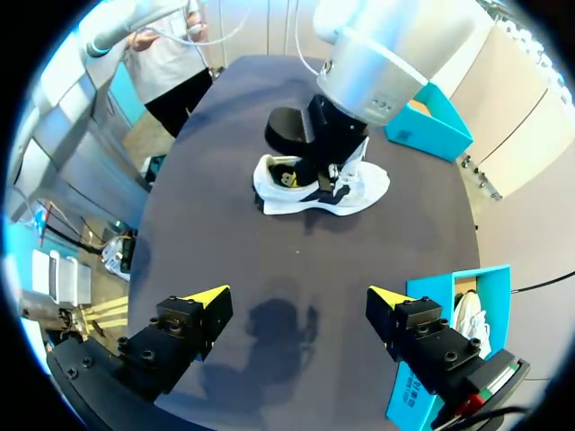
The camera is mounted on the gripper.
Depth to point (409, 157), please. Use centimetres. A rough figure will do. 48 cm.
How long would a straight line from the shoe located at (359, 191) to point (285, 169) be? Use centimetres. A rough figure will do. 15 cm.
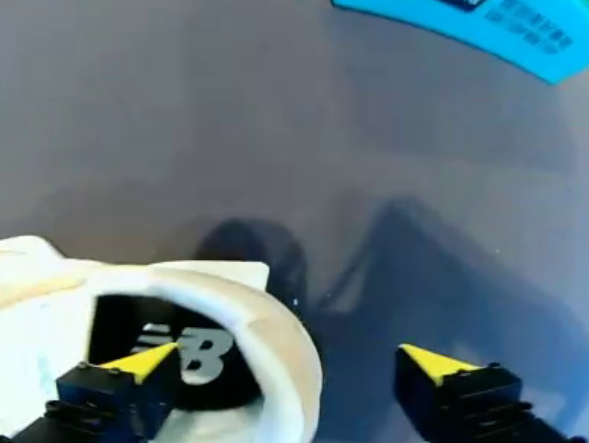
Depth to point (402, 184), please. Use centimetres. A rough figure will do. 23 cm.
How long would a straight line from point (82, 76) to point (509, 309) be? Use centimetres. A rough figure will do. 41 cm.
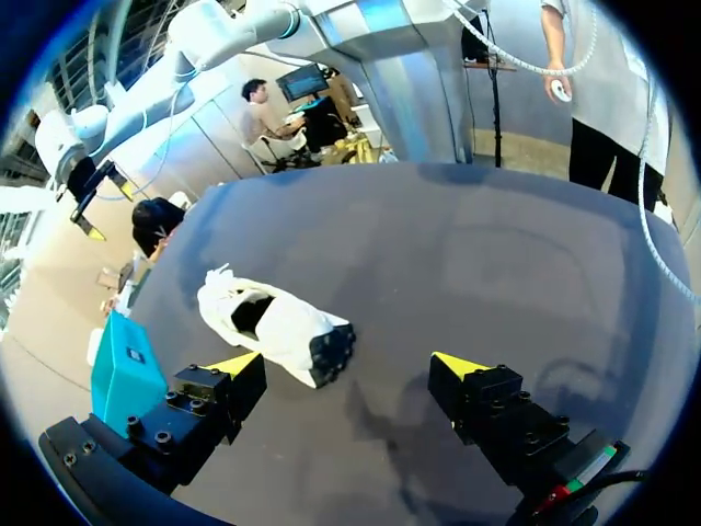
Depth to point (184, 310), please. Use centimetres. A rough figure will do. 46 cm.
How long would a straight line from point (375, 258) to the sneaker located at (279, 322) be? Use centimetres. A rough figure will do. 18 cm.
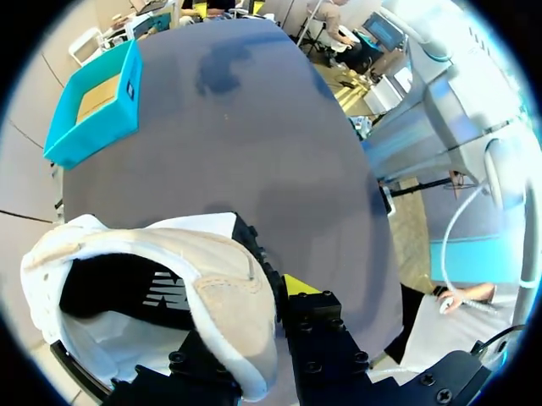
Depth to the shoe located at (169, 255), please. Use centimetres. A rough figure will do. 7 cm.
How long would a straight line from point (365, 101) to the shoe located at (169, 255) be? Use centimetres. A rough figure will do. 242 cm.
